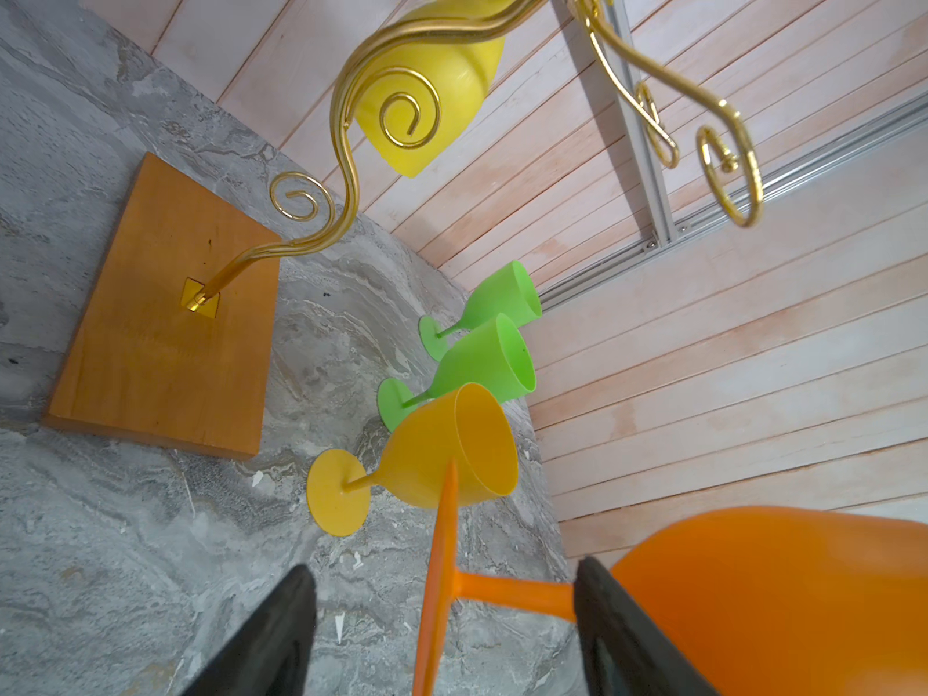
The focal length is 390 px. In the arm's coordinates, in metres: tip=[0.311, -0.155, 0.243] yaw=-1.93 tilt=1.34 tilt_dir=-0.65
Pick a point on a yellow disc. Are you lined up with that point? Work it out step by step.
Yellow disc: pixel (337, 508)
Spot straight below the gripper: (101, 658)
Gap right in the image ≈ 0.125 m
Gap up in the image ≈ 0.111 m
Image right, in the arm's axes = (cos(yaw), sin(yaw)) = (cos(-1.93), sin(-1.93)) = (-0.352, -0.936)
Image up, in the arm's axes = (-sin(yaw), cos(yaw)) = (0.936, -0.352)
Move = gap right × image right + gap up × image up = 0.125 × (-0.352, -0.936) + 0.111 × (0.936, -0.352) = (0.060, -0.156) m
New position = tip + move = (0.311, -0.155) + (0.060, -0.156) = (0.371, -0.311) m
Length of the move = √(0.060² + (-0.156)²) = 0.167 m
Lined up (within 0.02 m)? 0.167 ≥ 0.02, so no
